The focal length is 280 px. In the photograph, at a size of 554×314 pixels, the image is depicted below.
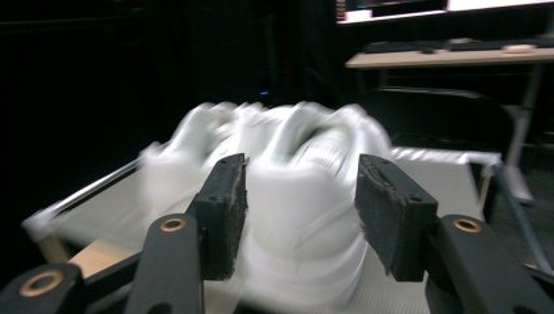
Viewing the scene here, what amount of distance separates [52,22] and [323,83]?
1.442 metres

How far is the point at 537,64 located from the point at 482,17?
0.376m

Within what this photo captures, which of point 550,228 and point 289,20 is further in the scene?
point 289,20

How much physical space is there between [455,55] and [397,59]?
9.74 inches

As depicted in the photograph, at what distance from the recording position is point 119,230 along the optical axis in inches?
11.47

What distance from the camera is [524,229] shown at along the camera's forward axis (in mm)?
234

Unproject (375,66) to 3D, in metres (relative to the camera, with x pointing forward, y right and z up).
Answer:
(1.405, 0.496, 0.456)

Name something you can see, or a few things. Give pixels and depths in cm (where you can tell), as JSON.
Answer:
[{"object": "desk", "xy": [451, 59], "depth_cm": 126.1}, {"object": "blurred white sneaker", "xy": [301, 196]}]

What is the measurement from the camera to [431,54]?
1.374 meters

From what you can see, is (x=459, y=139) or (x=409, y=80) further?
(x=409, y=80)

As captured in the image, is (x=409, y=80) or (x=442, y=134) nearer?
(x=442, y=134)

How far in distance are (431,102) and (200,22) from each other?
773mm

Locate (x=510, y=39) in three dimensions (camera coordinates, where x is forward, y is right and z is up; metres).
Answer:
(1.289, 1.073, 0.540)

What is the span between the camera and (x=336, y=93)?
203.3cm

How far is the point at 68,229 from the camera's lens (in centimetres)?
30.5

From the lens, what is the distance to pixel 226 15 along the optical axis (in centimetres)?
104.5

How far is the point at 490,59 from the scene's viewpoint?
1179mm

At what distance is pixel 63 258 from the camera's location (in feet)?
1.104
